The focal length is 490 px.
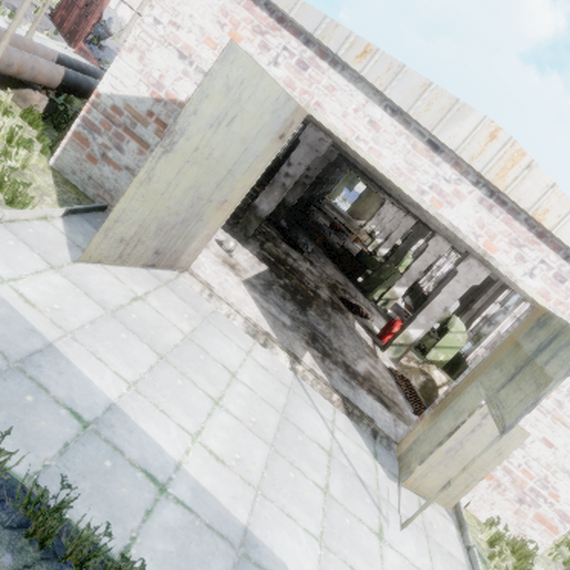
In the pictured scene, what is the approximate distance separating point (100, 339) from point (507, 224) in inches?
278

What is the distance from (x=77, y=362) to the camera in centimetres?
570

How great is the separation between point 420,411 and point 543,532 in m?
3.59

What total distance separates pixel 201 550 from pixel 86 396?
78.8 inches

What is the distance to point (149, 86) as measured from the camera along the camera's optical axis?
9.18m

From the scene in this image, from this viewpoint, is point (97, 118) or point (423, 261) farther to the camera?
point (423, 261)

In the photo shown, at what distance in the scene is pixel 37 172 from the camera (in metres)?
9.09

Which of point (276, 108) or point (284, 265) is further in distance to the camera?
point (284, 265)

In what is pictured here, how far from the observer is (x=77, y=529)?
4.10 metres

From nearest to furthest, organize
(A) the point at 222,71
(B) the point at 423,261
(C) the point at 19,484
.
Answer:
(C) the point at 19,484
(A) the point at 222,71
(B) the point at 423,261

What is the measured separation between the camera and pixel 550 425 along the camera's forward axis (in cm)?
944

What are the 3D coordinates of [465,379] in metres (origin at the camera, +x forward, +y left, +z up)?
(9.41, -3.43, -1.78)

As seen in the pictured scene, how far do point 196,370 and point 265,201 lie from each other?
841 centimetres

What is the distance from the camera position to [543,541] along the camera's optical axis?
9.95m

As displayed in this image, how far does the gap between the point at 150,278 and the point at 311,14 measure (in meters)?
5.37

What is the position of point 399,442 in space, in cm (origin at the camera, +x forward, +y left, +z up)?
(1008, -233, -318)

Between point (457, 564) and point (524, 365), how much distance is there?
3355mm

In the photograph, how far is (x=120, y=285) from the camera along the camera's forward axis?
779 cm

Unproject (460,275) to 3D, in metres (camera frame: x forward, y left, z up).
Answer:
(14.43, -5.16, 0.32)

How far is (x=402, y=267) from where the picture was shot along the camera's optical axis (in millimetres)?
35118

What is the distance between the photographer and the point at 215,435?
20.9 ft

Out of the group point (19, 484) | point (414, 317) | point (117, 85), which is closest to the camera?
point (19, 484)

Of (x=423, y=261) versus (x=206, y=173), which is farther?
(x=423, y=261)
